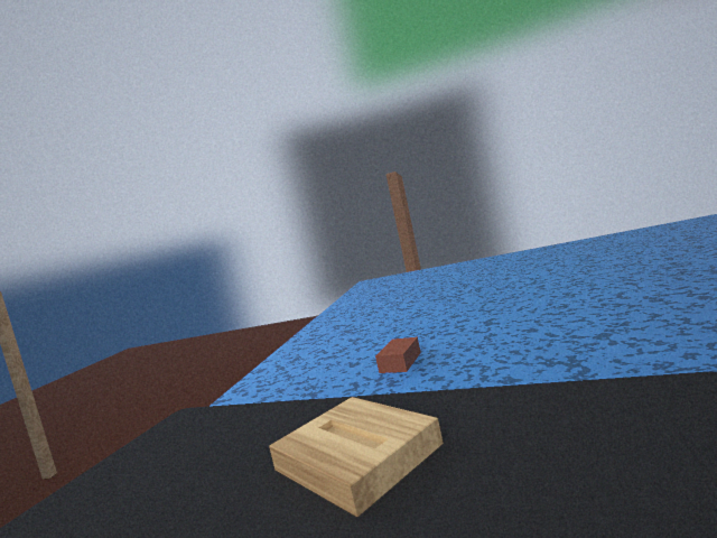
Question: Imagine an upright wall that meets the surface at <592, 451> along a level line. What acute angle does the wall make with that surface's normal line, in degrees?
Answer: Around 0°

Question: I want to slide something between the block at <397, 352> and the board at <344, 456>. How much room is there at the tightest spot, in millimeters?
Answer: Around 77 millimetres

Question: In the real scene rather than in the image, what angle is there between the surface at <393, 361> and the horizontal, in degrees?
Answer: Around 89°

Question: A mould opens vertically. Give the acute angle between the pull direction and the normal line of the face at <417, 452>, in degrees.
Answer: Around 90°

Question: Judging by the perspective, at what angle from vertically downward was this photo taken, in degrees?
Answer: Around 84°

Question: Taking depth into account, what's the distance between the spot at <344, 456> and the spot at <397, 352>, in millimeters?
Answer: Around 151 millimetres

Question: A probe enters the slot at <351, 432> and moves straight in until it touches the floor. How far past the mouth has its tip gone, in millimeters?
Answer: Around 4 millimetres

